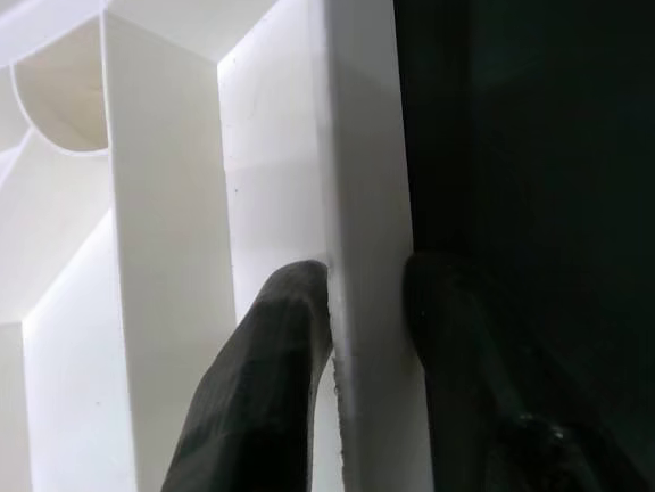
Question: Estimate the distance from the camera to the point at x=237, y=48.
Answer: ~147mm

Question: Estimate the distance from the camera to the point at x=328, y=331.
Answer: ~81mm

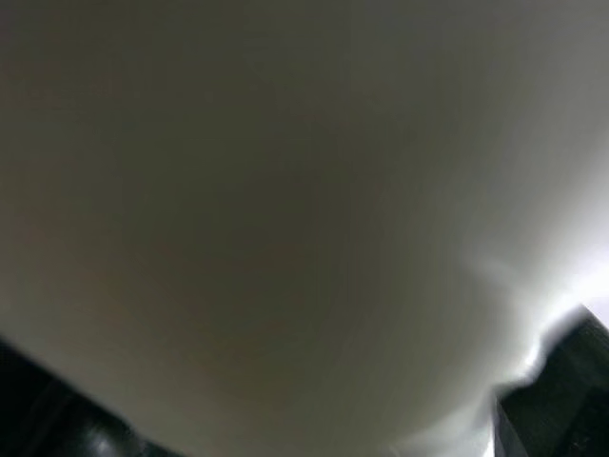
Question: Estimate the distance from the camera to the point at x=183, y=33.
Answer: ~67mm

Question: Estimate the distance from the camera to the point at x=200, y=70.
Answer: ~69mm

